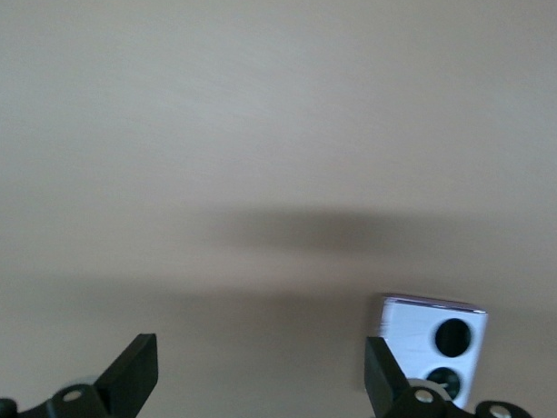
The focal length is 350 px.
d(the spot at pixel (286, 177), the spot at pixel (213, 218)) (centimeters): 6.4
the spot at pixel (550, 303) depth estimate (centimeters): 27.0
lens-to-spot at pixel (521, 19) distance (centimeters): 24.1
estimated depth of the spot at pixel (398, 24) (centimeters): 24.4
distance between the spot at pixel (550, 303) and the spot at pixel (521, 19) (centimeters): 21.3
